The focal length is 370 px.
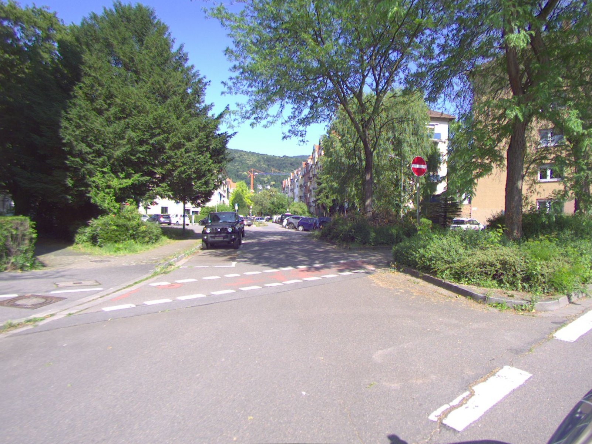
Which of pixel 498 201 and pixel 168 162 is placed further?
pixel 498 201

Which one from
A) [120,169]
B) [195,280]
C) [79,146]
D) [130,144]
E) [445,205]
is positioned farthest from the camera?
[445,205]

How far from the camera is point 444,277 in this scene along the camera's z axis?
7995mm

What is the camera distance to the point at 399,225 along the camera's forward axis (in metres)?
17.6

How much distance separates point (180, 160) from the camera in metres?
17.0

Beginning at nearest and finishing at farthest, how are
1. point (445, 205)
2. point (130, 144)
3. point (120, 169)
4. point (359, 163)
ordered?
point (130, 144) < point (120, 169) < point (359, 163) < point (445, 205)

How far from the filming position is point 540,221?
1114cm

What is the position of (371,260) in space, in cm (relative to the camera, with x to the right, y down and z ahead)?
(244, 120, 1186)

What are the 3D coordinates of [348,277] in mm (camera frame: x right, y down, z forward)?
(1250, 1283, 8797)

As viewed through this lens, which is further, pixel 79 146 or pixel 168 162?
pixel 168 162

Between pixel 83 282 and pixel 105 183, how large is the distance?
8869 millimetres

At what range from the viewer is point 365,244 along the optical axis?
15.7 metres

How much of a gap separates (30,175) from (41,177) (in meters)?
0.69

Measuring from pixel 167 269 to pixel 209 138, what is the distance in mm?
10782

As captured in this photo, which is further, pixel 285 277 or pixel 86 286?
pixel 285 277

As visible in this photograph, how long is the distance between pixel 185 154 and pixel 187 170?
741 millimetres

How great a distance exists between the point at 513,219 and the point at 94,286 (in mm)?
11231

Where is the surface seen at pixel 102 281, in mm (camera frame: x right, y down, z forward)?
(-4281, 1264, 8155)

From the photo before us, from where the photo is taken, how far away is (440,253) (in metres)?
8.66

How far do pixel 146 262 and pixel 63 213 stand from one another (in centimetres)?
1340

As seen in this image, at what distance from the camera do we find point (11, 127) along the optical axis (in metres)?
21.1

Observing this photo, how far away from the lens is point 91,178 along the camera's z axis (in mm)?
15050

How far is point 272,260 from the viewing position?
1205 cm
